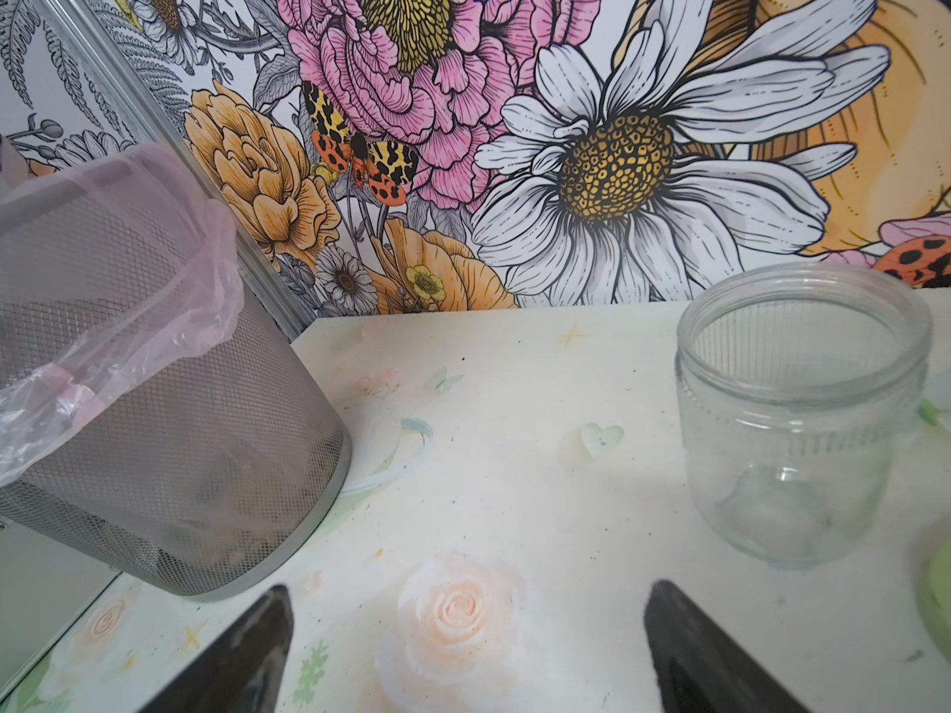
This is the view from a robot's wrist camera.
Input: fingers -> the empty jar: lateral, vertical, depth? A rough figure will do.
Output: right 0.11 metres, up 0.01 metres, forward 0.06 metres
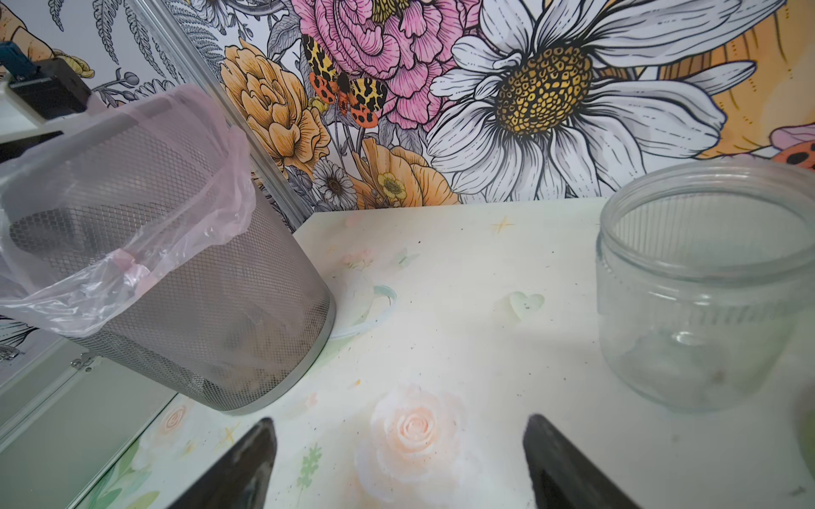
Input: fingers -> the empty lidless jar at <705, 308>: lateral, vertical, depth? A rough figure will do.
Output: right 0.13 metres, up 0.02 metres, forward 0.04 metres
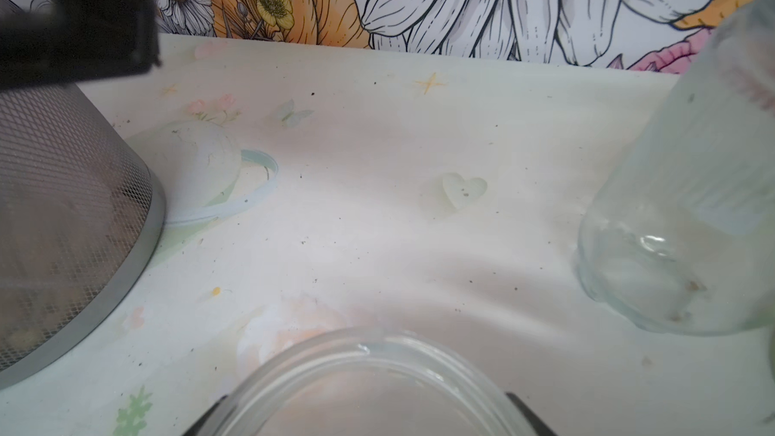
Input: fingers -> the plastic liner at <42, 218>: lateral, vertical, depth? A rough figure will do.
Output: left 0.19 metres, up 0.02 metres, forward 0.09 metres
